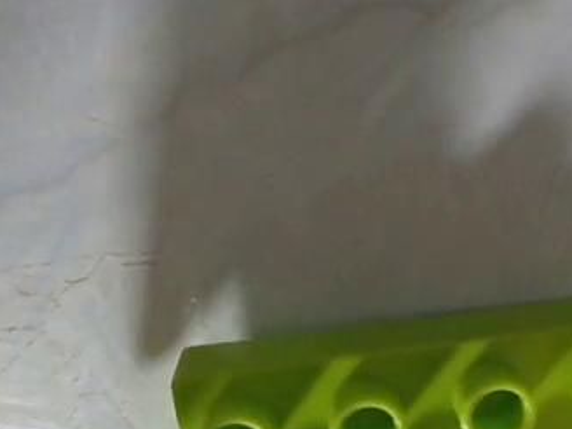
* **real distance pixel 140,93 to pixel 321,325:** 0.04 m
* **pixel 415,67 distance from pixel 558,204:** 0.03 m
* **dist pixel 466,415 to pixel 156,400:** 0.05 m
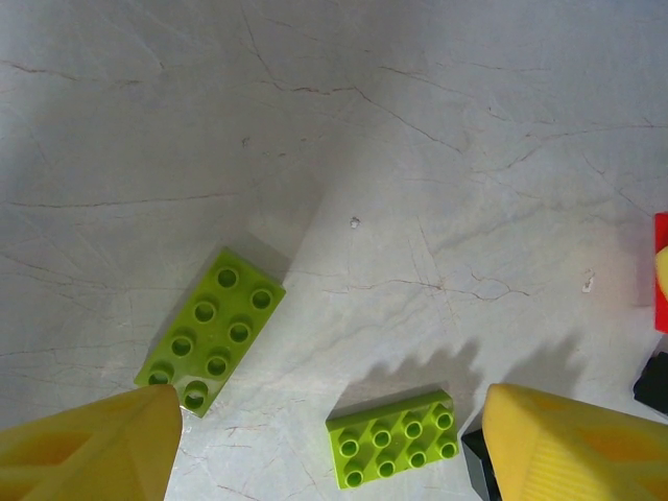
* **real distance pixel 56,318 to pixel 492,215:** 0.20 m
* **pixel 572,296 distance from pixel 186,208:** 0.20 m
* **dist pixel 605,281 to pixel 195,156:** 0.22 m
